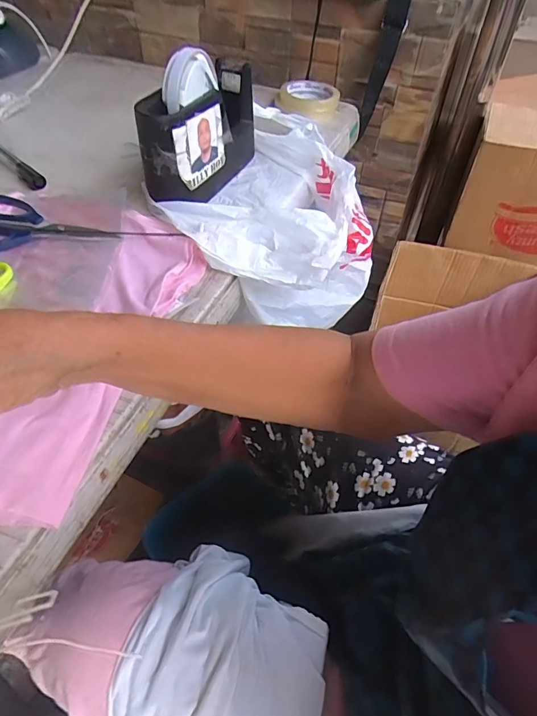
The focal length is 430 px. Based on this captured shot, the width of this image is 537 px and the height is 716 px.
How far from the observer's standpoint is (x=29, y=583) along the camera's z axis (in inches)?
10.25

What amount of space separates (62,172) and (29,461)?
41.0 centimetres

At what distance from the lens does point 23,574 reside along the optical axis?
0.253 m

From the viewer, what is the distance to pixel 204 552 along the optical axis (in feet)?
1.441

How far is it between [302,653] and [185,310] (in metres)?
0.292

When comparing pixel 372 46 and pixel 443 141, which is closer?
pixel 372 46

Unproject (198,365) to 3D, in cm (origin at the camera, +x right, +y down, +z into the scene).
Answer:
(-3.9, 0.4, 24.1)

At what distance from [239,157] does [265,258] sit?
0.184 m

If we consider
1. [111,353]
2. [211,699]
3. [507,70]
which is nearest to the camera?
[111,353]

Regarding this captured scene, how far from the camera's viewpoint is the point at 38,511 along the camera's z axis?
0.862 ft

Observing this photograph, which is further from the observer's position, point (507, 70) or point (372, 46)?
point (507, 70)

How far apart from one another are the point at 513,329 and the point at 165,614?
0.307m

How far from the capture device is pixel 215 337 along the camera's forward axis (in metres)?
0.246

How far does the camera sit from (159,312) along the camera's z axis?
0.366m

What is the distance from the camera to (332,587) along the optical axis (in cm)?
38.8

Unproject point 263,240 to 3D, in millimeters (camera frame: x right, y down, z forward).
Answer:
(-5, -119, 433)

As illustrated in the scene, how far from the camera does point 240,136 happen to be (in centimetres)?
52.9

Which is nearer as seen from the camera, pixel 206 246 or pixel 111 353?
pixel 111 353

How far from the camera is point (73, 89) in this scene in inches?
27.56

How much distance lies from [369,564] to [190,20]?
998 millimetres

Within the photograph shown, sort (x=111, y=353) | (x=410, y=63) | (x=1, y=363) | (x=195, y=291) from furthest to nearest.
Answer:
(x=410, y=63) > (x=195, y=291) > (x=111, y=353) > (x=1, y=363)

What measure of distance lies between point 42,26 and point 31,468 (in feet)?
3.886

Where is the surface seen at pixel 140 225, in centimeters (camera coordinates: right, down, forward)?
(-13.0, -13.5, 43.4)
